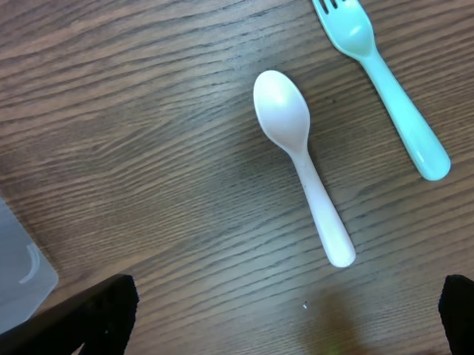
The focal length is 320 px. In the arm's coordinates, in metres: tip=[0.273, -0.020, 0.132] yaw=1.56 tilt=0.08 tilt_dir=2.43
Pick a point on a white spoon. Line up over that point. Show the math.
White spoon: at (282, 113)
Spot straight below the gripper: (273, 154)
Gap right in the picture ≈ 0.006 m
Gap up in the picture ≈ 0.031 m
Picture right, in the arm's axes = (cos(yaw), sin(yaw)) = (cos(1.56), sin(1.56)) = (0.011, 1.000)
Picture up, in the arm's axes = (-sin(yaw), cos(yaw)) = (-1.000, 0.011)
Move = gap right * picture right + gap up * picture up = 0.006 * (0.011, 1.000) + 0.031 * (-1.000, 0.011) = (-0.031, 0.006) m
Target = tip + move = (0.273, -0.020) + (-0.031, 0.006) = (0.242, -0.014) m
Length of the move = sqrt((-0.031)^2 + 0.006^2) = 0.032 m
Already lined up (within 0.02 m)? 0.032 >= 0.02, so no
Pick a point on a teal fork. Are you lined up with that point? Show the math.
Teal fork: at (344, 19)
Spot straight below the gripper: (273, 154)
Gap right in the picture ≈ 0.042 m
Gap up in the picture ≈ 0.086 m
Picture right, in the arm's axes = (cos(yaw), sin(yaw)) = (cos(1.56), sin(1.56)) = (0.011, 1.000)
Picture up, in the arm's axes = (-sin(yaw), cos(yaw)) = (-1.000, 0.011)
Move = gap right * picture right + gap up * picture up = 0.042 * (0.011, 1.000) + 0.086 * (-1.000, 0.011) = (-0.086, 0.043) m
Target = tip + move = (0.273, -0.020) + (-0.086, 0.043) = (0.187, 0.023) m
Length of the move = sqrt((-0.086)^2 + 0.043^2) = 0.096 m
Lined up (within 0.02 m)? 0.096 >= 0.02, so no
